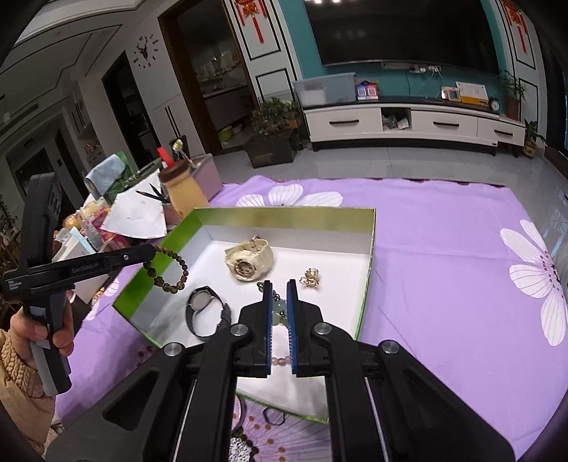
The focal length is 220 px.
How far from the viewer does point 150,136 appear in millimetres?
3245

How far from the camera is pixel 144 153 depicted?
319.7cm

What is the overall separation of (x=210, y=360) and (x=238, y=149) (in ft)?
8.807

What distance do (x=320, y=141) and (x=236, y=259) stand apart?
1667 mm

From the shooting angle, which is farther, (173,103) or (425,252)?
(173,103)

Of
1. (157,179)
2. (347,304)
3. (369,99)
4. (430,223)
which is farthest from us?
(369,99)

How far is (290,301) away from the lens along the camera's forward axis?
4.18 inches

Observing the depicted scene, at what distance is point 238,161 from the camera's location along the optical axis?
2.147 meters

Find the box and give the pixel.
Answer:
(366,269)

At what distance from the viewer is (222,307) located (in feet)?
0.785

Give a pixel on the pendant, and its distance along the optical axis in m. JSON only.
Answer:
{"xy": [279, 309], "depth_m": 0.128}

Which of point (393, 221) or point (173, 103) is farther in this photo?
point (173, 103)

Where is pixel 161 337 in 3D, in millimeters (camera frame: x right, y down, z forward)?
(-161, 144, 238)

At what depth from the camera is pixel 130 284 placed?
0.234 m

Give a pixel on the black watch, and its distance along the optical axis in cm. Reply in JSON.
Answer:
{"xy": [206, 311], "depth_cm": 26.0}

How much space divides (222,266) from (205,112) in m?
2.704

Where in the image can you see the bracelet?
(167, 267)

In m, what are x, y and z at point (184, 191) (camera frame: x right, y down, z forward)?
(-0.179, -0.074, 0.374)

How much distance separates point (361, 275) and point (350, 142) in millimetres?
1634

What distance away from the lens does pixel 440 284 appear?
0.197 meters

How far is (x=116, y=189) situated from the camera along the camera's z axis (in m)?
0.517
